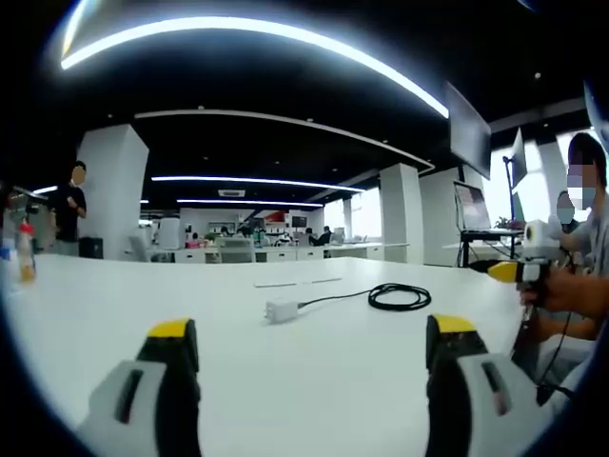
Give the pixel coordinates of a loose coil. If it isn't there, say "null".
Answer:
(401, 296)
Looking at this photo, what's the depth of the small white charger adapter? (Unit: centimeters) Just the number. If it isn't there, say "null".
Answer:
31.7
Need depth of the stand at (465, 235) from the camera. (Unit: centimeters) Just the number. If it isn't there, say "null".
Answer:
70.6
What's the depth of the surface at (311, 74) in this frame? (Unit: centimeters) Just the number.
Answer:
198.0
